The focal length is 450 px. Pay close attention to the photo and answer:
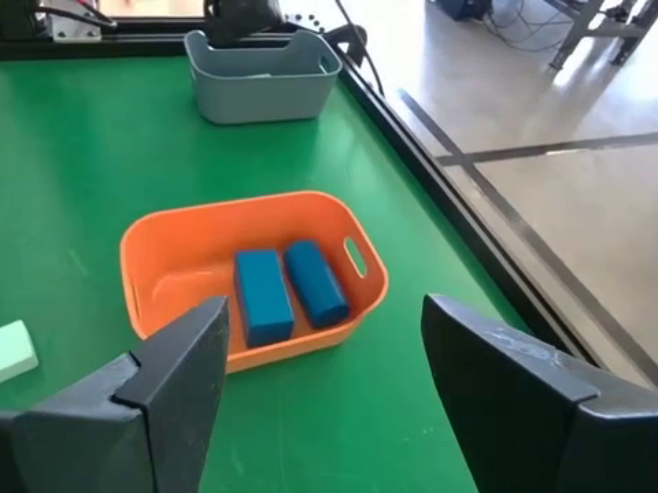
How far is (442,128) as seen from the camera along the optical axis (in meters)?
2.171

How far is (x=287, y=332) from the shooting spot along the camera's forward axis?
0.283m

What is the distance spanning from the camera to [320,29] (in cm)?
60.5

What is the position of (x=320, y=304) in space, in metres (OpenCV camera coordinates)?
(-0.007, 0.038, 0.294)

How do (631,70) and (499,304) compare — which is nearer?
(499,304)

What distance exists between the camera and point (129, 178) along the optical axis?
37.5 cm

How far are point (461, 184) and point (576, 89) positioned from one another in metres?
1.425

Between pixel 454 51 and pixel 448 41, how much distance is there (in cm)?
12.8

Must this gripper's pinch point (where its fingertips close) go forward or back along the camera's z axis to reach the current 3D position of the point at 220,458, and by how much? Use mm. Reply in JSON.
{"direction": "forward", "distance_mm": 135}

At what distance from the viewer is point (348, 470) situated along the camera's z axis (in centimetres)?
25.7

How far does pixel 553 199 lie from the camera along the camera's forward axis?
1.961 meters

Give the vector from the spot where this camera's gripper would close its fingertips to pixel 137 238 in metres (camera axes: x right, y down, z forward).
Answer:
(-0.121, -0.023, 0.159)

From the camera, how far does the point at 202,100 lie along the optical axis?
0.433m

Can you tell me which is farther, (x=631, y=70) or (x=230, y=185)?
(x=631, y=70)

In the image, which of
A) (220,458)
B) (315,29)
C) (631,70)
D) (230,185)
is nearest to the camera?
(220,458)

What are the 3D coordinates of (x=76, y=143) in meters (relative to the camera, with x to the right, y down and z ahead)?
(-0.232, -0.095, 0.390)

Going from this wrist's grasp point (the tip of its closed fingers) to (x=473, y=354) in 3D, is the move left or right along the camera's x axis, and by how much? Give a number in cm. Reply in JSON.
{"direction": "right", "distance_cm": 2.5}

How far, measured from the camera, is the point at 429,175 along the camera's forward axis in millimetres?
438

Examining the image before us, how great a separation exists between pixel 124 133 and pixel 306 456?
33.3cm

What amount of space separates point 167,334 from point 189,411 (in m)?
0.016

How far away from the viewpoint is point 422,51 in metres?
2.723

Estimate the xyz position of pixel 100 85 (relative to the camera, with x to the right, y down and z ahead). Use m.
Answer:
(-0.245, -0.173, 0.458)

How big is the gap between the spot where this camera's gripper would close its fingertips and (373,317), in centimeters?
22.6

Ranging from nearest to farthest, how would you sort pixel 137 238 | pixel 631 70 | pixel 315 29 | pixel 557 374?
pixel 557 374 → pixel 137 238 → pixel 315 29 → pixel 631 70

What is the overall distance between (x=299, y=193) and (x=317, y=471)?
176 mm

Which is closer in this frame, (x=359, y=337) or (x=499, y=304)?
(x=359, y=337)
